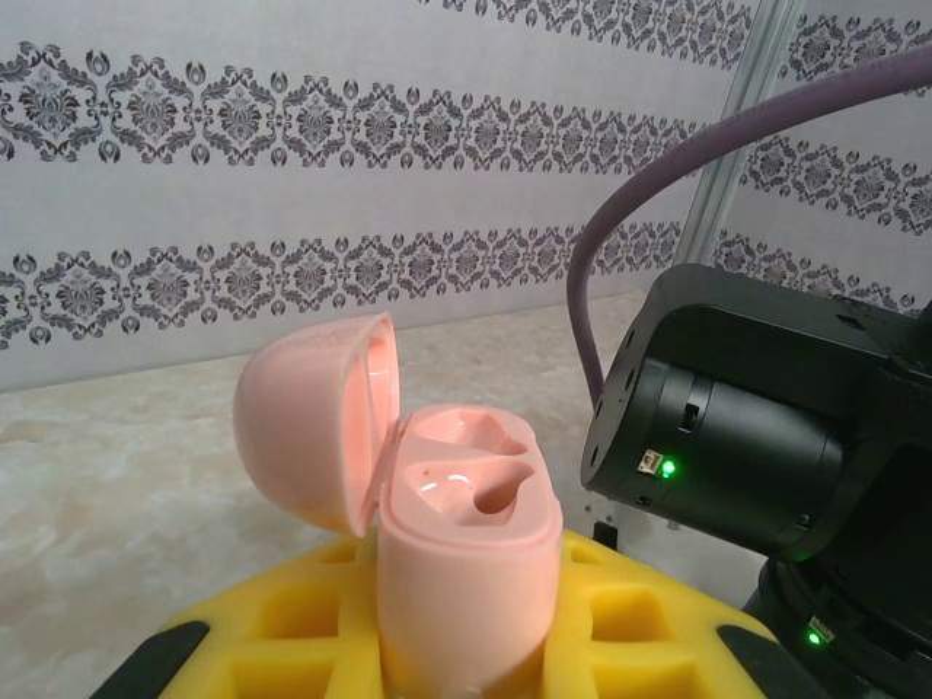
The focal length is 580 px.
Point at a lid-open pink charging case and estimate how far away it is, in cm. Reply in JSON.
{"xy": [455, 476], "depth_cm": 7.4}
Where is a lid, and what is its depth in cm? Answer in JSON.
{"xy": [315, 404], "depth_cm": 6.1}
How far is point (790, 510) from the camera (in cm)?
14.1
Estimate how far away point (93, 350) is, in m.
0.446
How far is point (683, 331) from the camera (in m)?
0.141
